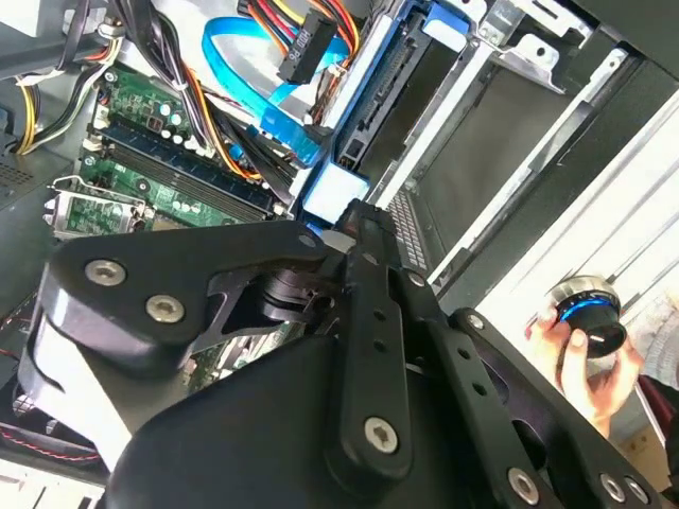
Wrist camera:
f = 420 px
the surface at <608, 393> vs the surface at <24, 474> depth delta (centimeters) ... 11.7
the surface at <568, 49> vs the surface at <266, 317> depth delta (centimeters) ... 4.7
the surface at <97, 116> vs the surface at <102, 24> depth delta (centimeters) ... 5.1
